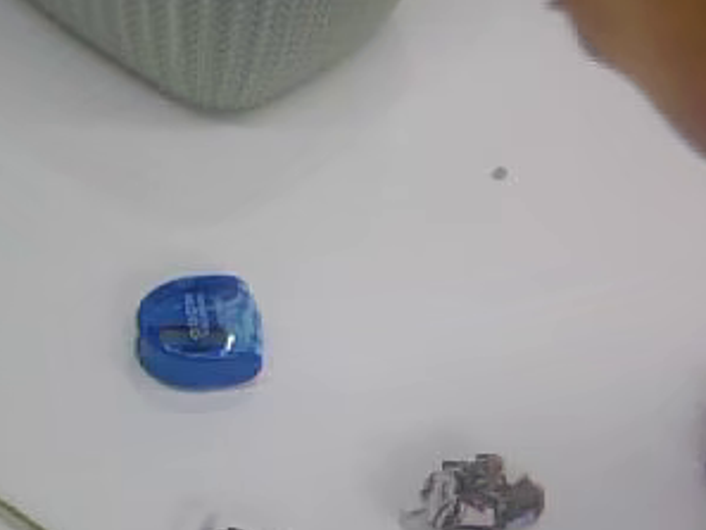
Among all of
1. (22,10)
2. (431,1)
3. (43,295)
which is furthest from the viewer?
(431,1)

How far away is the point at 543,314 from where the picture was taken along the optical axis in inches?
17.51

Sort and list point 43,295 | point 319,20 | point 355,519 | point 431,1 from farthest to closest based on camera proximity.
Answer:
point 431,1 > point 319,20 > point 43,295 > point 355,519

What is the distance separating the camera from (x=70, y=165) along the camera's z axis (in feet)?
1.493

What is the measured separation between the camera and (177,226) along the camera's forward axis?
44.4 centimetres

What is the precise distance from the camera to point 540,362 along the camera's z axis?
431 millimetres

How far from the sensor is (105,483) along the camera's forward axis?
1.234ft

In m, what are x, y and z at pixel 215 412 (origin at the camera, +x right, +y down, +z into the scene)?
(-0.046, 0.049, 0.397)

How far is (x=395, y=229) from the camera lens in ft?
1.510

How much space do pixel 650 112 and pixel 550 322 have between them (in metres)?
0.139

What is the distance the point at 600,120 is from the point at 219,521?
26.2 centimetres

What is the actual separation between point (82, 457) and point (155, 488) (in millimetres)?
25

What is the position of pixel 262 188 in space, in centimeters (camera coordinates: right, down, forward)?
(-3.4, -2.9, 46.3)

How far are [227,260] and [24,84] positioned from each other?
110mm

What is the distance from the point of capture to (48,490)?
1.220ft

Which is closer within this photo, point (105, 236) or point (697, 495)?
point (697, 495)

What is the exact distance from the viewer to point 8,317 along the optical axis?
409 millimetres

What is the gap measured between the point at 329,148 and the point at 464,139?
5.9cm

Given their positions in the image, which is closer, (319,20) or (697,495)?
(697,495)

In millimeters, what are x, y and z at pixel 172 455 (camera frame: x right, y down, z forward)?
(-58, 61, 385)

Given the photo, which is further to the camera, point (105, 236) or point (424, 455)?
point (105, 236)

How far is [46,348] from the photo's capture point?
404 mm

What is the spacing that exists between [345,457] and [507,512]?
5.8 cm
